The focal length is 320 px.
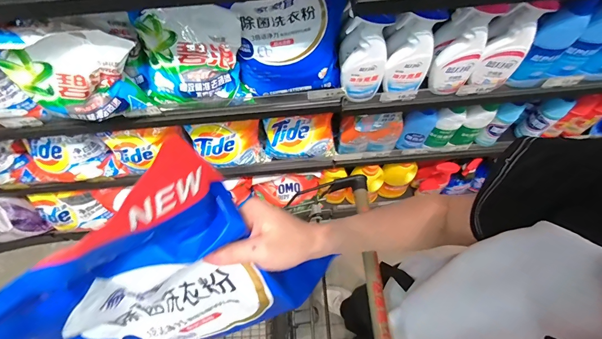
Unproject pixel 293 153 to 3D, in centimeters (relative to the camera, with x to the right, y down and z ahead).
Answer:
(-2.4, -5.1, 100.8)

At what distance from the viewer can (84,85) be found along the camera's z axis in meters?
0.646

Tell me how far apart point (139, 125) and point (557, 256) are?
84.1cm

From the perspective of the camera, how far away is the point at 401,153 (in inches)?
42.57

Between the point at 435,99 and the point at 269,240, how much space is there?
71.6 centimetres

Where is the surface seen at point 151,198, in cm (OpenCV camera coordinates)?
(-9.2, 1.8, 19.5)

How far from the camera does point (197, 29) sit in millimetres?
668

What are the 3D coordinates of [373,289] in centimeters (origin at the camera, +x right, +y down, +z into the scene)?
(12.2, 20.1, 53.4)

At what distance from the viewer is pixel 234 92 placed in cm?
74.0

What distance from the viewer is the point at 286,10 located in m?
0.662

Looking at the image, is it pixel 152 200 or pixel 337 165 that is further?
pixel 337 165

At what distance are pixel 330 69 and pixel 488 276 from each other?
0.597 meters

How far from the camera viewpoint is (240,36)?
2.184 ft

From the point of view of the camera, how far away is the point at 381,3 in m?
0.552

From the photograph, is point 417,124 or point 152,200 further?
point 417,124

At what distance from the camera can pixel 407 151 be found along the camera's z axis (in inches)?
42.42

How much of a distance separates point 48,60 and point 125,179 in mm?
538

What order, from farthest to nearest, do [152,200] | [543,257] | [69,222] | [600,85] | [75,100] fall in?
[69,222], [600,85], [75,100], [543,257], [152,200]

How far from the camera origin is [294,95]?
76.2 centimetres

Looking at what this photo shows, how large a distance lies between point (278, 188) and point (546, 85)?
2.837 feet

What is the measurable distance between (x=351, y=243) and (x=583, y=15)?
0.692 metres

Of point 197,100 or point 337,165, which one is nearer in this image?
point 197,100

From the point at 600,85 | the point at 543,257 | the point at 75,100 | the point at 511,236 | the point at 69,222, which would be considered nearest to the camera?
the point at 543,257
